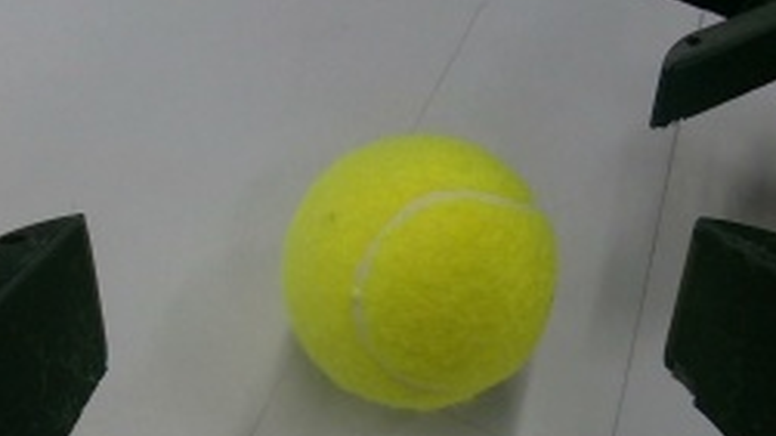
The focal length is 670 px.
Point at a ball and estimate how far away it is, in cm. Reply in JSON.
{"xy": [418, 270], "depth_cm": 13.7}
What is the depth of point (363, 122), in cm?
24.0
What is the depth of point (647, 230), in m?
0.24
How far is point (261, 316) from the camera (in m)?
0.19
